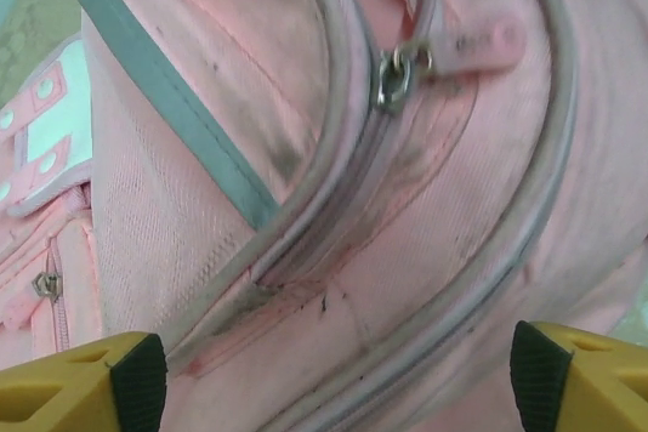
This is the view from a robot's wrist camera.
Q1. Were the pink tag located at (45,92) moved across to the gripper's other side, would it appear right of the gripper in the image?
[A] yes [B] no
A1. A

Q2. If you covered the half of the photo that does show the part of the bag located at (433,123), which half would stay visible, left or right?
[A] right [B] left
A2. B

Q3. For someone standing in front of the camera and facing it, is the pink tag located at (45,92) to their left or right?
[A] right [B] left
A3. A

